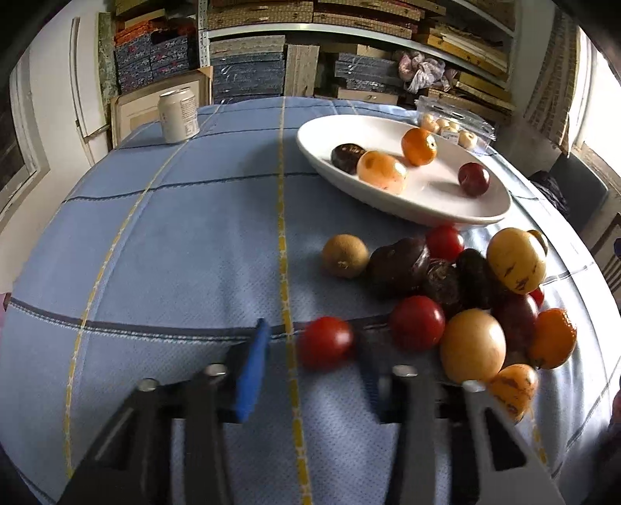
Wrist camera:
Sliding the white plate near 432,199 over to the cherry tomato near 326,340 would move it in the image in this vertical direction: down.
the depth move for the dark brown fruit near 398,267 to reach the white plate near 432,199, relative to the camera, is farther
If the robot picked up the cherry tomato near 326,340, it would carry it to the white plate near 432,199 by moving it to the right in the frame.
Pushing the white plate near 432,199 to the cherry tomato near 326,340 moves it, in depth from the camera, closer
